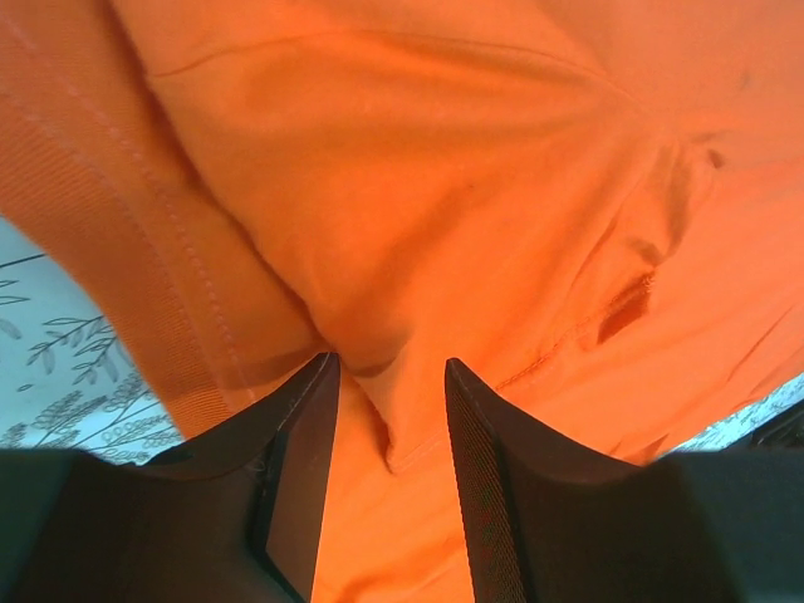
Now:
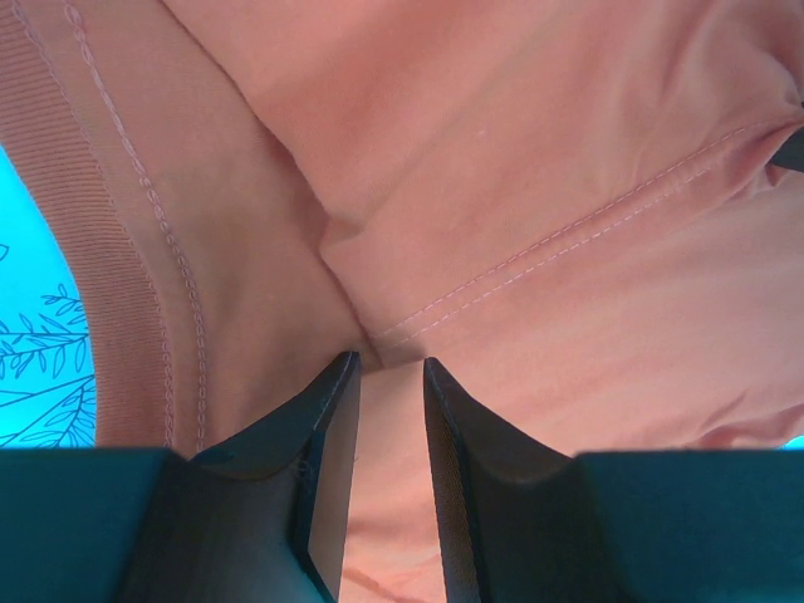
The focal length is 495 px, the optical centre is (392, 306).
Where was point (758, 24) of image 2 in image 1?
out of view
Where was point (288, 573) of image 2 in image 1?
on the gripper
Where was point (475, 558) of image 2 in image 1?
on the gripper
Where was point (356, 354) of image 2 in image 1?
on the gripper
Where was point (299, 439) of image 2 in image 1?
on the gripper
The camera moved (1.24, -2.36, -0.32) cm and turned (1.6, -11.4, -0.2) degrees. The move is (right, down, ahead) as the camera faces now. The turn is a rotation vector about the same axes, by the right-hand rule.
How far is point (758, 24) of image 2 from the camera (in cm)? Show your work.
Same point in image 1: out of view, so can't triangulate
Depth: about 13.4 cm
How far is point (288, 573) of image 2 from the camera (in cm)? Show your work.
Same point in image 1: it moves with the camera, so can't triangulate
Depth: about 6.6 cm
